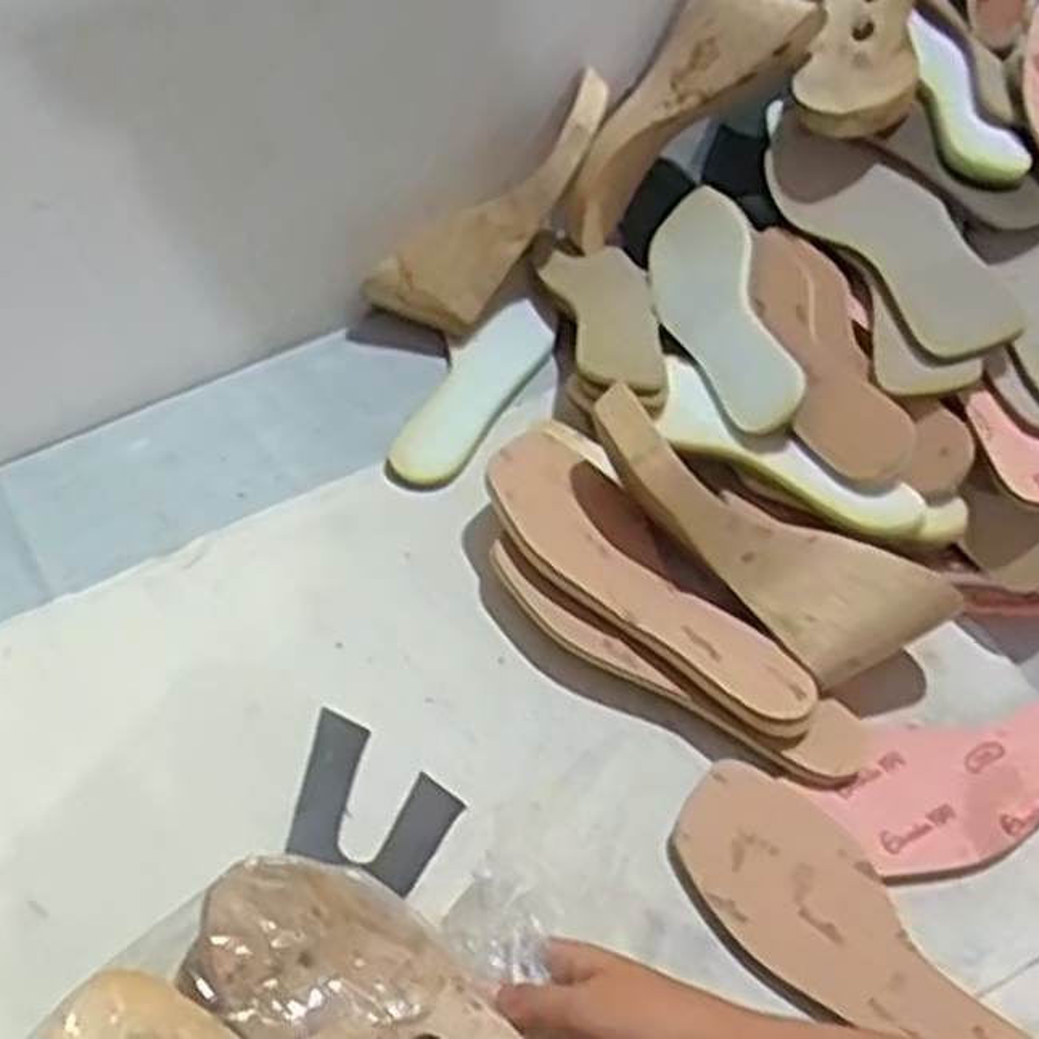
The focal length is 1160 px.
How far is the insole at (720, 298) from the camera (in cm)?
80.8
